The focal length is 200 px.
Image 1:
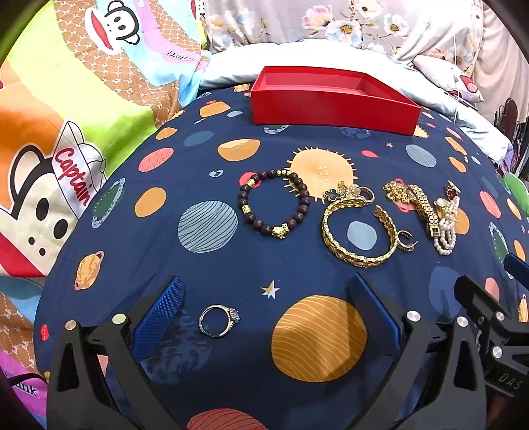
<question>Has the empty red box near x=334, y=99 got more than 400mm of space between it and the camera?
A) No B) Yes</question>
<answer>A</answer>
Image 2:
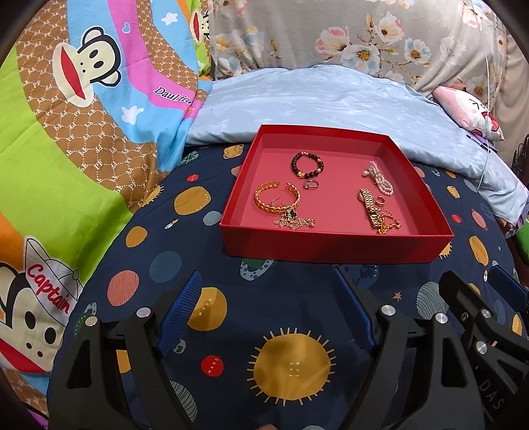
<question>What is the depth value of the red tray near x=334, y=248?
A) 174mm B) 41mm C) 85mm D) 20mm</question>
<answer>A</answer>
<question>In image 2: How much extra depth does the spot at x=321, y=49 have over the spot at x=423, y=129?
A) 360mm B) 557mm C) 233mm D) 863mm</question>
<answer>A</answer>
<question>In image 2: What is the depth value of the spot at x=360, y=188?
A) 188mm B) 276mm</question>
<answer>B</answer>
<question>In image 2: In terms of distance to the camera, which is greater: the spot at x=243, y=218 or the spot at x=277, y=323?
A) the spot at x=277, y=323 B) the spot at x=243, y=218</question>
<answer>B</answer>
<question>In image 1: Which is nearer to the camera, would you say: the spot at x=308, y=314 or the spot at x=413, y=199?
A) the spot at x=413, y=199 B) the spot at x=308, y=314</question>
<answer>B</answer>
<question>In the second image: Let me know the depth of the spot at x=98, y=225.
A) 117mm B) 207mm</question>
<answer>B</answer>
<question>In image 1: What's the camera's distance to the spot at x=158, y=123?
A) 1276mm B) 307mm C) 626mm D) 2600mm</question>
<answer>B</answer>
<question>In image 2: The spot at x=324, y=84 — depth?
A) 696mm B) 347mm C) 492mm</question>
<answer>A</answer>
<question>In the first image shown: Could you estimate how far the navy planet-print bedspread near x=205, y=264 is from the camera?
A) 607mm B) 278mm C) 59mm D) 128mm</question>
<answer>D</answer>
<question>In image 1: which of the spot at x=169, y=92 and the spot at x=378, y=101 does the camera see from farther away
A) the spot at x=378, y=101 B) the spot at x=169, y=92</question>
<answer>B</answer>
